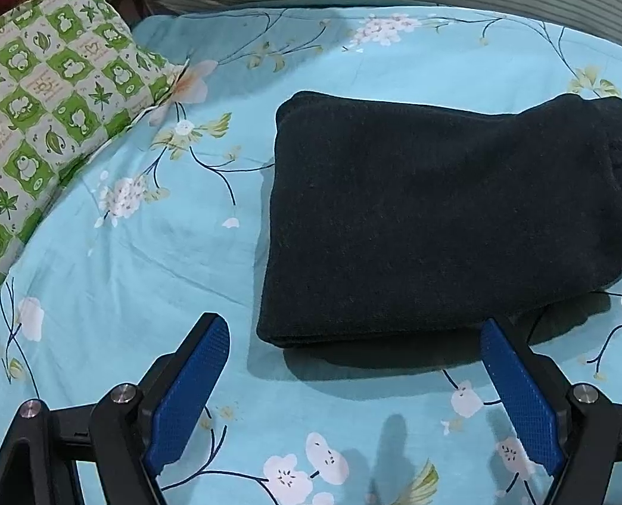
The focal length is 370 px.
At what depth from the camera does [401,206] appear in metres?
0.19

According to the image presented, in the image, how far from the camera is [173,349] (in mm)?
215

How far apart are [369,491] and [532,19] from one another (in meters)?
0.48

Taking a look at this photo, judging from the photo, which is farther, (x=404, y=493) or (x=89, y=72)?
(x=89, y=72)

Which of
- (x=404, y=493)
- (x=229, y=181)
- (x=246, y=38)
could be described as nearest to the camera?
(x=404, y=493)

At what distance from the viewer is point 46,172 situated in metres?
0.28

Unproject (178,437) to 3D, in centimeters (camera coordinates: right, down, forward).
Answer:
(-3.4, 4.6, 7.9)

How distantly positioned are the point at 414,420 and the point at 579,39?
438 mm

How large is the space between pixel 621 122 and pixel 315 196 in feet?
0.67

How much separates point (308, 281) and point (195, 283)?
0.305 ft

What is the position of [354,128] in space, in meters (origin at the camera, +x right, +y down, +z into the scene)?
(0.026, -0.076, 0.217)

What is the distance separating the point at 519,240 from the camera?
0.17m

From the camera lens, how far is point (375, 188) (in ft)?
0.66

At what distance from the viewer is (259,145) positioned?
0.30 metres

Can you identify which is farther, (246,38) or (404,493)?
(246,38)

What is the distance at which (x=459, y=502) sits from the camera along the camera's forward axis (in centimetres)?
14.2

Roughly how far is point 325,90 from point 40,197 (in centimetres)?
29.2

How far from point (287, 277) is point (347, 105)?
0.12 m

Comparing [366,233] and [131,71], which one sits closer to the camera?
[366,233]

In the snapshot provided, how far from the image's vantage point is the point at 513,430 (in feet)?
0.52

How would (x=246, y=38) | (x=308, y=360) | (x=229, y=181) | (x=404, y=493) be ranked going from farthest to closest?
(x=246, y=38) > (x=229, y=181) > (x=308, y=360) > (x=404, y=493)

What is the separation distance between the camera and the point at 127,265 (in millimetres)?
251

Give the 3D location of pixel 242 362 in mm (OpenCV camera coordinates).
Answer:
(-40, 64, 205)
